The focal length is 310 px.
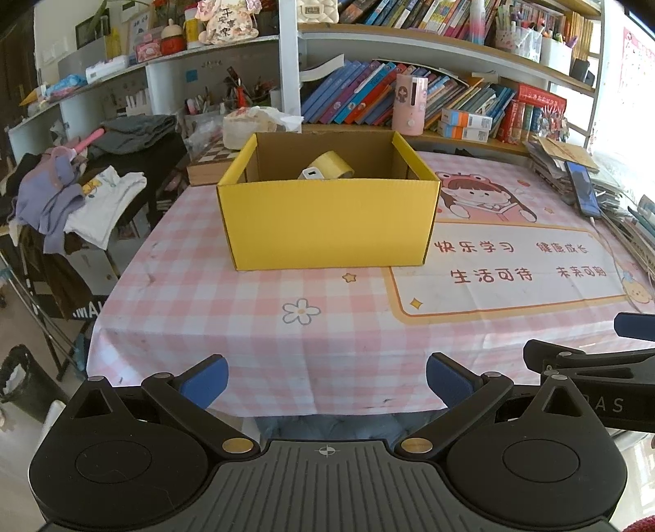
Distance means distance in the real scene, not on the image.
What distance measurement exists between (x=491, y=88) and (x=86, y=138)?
124.3 centimetres

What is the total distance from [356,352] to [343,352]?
1.4cm

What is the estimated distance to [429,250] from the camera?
0.41 m

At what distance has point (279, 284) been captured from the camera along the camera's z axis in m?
0.35

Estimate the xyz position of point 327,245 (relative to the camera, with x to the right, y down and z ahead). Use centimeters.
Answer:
(-0.1, -4.3, 35.2)

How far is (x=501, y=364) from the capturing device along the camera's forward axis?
33.2 cm

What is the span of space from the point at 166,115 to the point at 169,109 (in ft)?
0.37

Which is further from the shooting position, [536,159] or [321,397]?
[536,159]

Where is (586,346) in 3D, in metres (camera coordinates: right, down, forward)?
(0.366, 0.090, 0.313)

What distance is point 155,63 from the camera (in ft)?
1.98

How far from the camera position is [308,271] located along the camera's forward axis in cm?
37.2

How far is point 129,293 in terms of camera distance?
343mm

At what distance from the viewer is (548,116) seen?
0.65 metres

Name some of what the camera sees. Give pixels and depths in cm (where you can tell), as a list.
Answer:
- yellow cardboard box (330, 223): 33.1 cm
- table (229, 327): 30.7 cm
- small white charger (311, 174)
- pink cylindrical holder (410, 104): 65.1 cm

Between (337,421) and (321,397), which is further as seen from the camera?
(337,421)

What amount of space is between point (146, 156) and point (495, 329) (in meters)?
0.82

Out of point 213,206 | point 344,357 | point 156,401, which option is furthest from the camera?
point 213,206

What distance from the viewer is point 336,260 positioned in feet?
1.21
